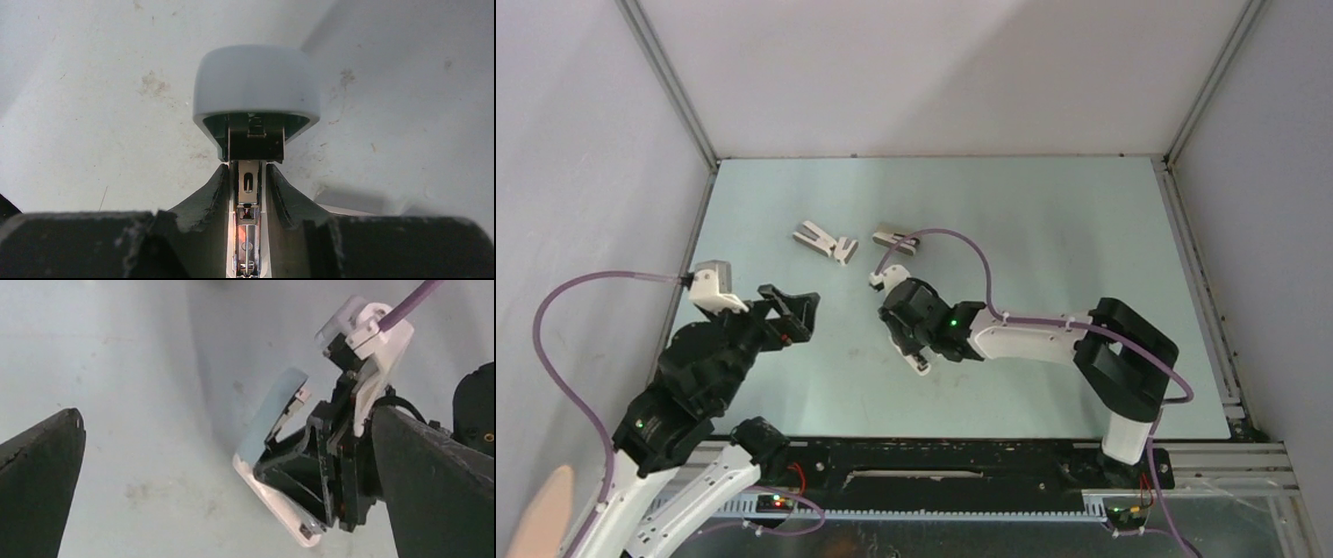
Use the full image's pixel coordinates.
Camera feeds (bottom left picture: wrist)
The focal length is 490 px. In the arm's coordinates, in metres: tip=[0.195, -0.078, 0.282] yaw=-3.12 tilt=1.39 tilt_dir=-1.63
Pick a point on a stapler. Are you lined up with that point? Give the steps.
Stapler: at (276, 426)
Spot straight below the gripper: (85, 538)
Error right in the picture ≈ 0.121 m
Error up in the picture ≈ 0.078 m
Picture right, in the arm's axes = (cos(yaw), sin(yaw)) = (cos(-3.12), sin(-3.12)) = (-1.000, -0.022)
Picture up, in the arm's axes = (-sin(yaw), cos(yaw)) = (0.022, -1.000)
Move = error right × picture right + error up × picture up = 0.121 × (-1.000, -0.022) + 0.078 × (0.022, -1.000) = (-0.119, -0.081) m
Target = tip + move = (0.195, -0.078) + (-0.119, -0.081) = (0.076, -0.159) m
Distance to move = √((-0.119)² + (-0.081)²) = 0.144 m
Lined up (within 0.02 m)? 0.144 ≥ 0.02, so no
